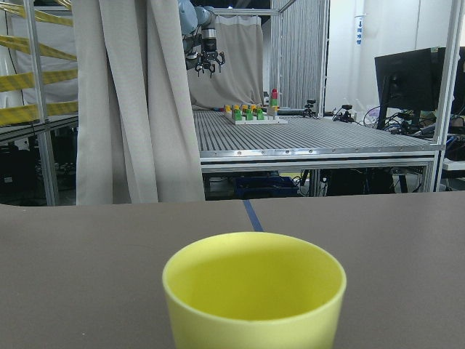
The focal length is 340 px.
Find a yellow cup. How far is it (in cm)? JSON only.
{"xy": [243, 290], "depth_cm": 19.0}
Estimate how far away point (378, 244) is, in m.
0.37
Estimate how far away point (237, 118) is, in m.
1.87
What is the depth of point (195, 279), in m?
0.17
